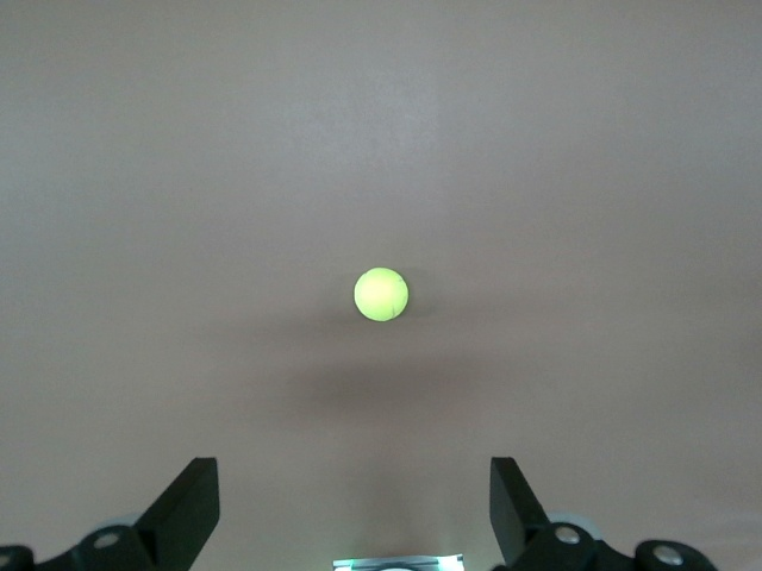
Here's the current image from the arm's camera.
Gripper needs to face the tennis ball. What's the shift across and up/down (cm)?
Slide 0.7 cm right and 3.1 cm up.

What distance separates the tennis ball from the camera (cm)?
It's roughly 55.0 cm from the lens.

